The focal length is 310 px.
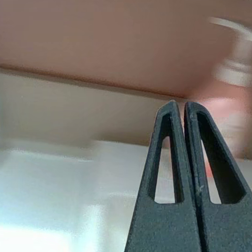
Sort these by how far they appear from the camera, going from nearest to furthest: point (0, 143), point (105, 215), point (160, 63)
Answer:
point (105, 215) → point (160, 63) → point (0, 143)

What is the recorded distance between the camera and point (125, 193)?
403 mm

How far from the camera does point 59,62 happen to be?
17.08 inches

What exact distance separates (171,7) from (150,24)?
3.4cm

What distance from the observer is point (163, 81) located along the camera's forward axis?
0.444 m

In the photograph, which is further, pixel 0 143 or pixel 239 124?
pixel 0 143

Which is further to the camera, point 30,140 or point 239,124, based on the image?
point 30,140

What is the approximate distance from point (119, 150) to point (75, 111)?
0.292 ft

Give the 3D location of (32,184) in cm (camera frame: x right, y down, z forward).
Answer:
(-13.7, 8.7, 46.5)

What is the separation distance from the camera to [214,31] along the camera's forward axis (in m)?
0.398

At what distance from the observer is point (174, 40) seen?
0.407m

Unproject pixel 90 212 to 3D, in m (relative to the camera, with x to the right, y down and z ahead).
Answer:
(-0.041, 0.103, 0.367)

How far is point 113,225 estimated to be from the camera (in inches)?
15.65

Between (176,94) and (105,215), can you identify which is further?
(176,94)

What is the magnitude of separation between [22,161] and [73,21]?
9.37 inches

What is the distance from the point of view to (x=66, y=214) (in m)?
0.429

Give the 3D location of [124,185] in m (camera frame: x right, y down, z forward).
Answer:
(-0.002, 0.080, 0.412)

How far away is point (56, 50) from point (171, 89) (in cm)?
17.0

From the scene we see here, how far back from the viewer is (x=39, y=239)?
393mm

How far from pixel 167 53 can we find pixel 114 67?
7.6 cm

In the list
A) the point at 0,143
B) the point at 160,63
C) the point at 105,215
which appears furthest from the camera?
the point at 0,143

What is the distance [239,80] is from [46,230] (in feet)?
1.010

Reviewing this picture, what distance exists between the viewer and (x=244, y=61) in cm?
34.8
